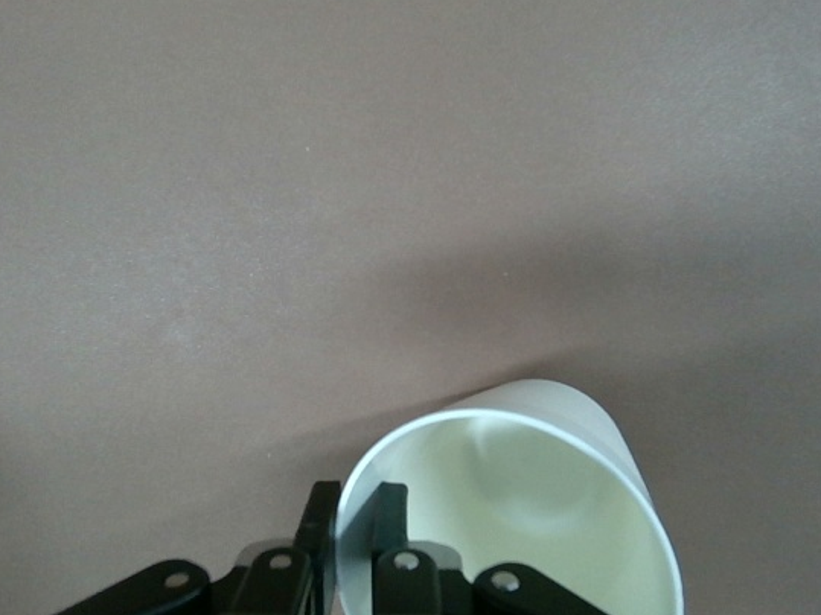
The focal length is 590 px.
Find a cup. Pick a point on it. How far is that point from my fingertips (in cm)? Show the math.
Where the fingertips would meet: at (357, 538), depth ≈ 16.4 cm
Cup: at (520, 475), depth ≈ 20.6 cm
Ahead = object depth − fingertip depth = 20.6 − 16.4 = 4.2 cm
Right of the fingertips ≈ 5.4 cm
Down from the fingertips ≈ -0.6 cm
Total distance = √(ahead² + right² + down²) = √(4.2² + 5.4² + (-0.6)²) = 6.9 cm
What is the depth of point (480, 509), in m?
0.206
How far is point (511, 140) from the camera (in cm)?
20.4
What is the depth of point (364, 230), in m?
0.208
